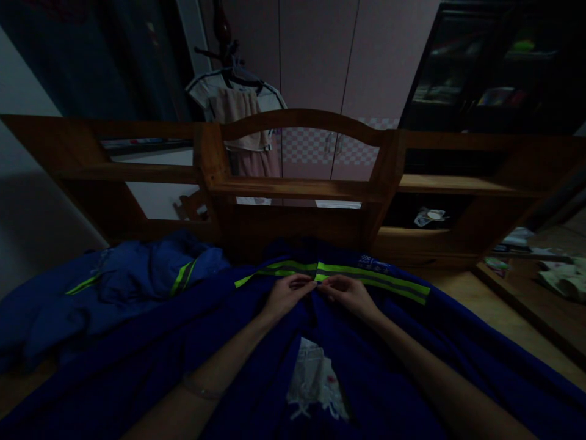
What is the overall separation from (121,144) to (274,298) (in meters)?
1.019

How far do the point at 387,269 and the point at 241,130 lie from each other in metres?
0.492

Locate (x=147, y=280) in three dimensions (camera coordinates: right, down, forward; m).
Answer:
(-0.277, 0.154, 0.378)

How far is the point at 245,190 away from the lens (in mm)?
388

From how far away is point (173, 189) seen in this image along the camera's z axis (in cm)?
91.4

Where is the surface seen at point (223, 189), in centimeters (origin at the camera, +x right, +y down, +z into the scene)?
(-13.9, -8.1, 38.9)

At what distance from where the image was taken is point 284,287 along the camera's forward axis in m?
0.364

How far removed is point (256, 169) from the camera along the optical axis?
4.342ft

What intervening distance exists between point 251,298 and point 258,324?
9.4 centimetres

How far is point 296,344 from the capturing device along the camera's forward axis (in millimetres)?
302

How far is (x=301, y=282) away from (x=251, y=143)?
1113 mm

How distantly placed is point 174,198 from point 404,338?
1.069 m

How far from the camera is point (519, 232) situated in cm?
127.1

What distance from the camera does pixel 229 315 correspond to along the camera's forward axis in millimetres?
337

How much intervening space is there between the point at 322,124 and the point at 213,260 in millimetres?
440

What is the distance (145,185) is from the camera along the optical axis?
859 millimetres

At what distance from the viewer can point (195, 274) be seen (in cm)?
37.8

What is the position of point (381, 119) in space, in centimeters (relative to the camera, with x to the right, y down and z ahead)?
(60.7, -90.2, 125.9)
